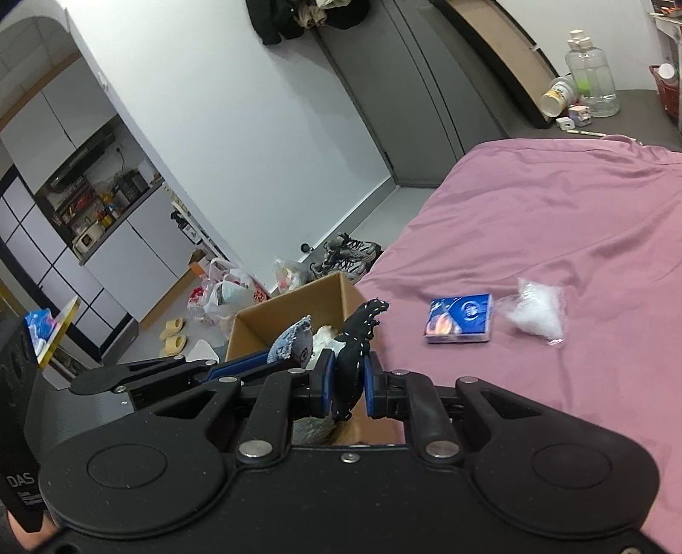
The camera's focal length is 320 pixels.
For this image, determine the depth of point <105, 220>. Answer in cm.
Approximately 196.7 cm.
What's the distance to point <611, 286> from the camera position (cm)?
Approximately 25.8 cm.
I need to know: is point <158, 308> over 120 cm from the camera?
Yes
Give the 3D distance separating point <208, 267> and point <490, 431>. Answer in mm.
I get 1699 mm.
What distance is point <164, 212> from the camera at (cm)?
Close to 205.6 cm.
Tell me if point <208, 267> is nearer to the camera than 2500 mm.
Yes
